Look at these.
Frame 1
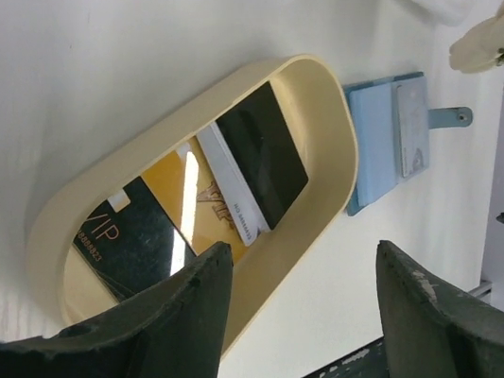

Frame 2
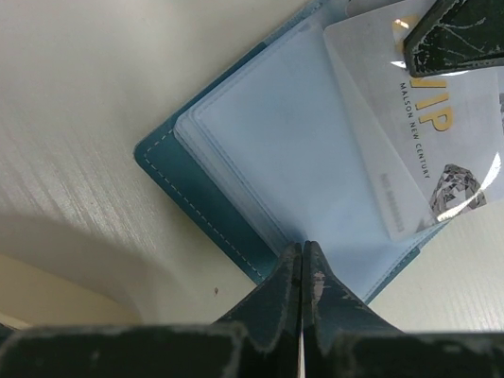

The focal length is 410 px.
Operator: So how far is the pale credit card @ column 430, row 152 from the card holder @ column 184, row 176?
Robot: My estimate is 8.9 centimeters.
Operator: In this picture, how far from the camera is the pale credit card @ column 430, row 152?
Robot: The camera is 14.6 centimeters from the pale credit card @ column 430, row 152.
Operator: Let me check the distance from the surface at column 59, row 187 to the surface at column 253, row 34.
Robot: roughly 8.2 centimeters
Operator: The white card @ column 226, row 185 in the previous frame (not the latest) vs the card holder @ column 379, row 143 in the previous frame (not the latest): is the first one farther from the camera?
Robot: No.
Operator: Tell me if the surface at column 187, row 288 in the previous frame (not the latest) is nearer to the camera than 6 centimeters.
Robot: No.
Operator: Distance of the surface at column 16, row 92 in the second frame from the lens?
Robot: It's 13.6 centimeters away.
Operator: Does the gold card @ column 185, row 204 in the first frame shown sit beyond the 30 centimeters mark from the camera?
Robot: No.
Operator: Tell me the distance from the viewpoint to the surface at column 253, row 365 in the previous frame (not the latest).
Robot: 27.8 centimeters or so.
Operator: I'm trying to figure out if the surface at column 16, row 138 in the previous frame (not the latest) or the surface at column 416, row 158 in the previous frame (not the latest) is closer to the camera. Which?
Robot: That's the surface at column 16, row 138 in the previous frame (not the latest).
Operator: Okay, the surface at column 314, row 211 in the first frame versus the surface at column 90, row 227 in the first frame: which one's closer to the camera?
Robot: The surface at column 90, row 227 in the first frame is nearer the lens.
